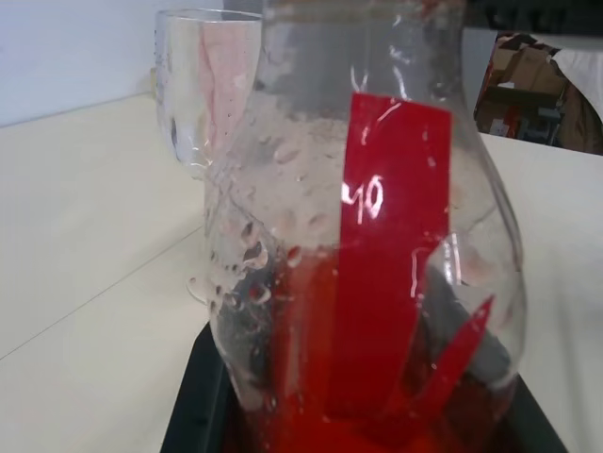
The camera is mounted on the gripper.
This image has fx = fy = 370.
the spot at (83,312) camera distance: 254 millimeters
front-most of the spot at (582,293), the spot at (203,158): the spot at (203,158)
spatial distance the spot at (582,293) to the spot at (195,287): 307 millimeters
estimated depth of the spot at (193,93): 181 millimeters
camera-to-spot at (60,331) distance: 239 millimeters
depth to the spot at (193,67): 174 millimeters
the spot at (195,287) camera distance: 280 millimeters
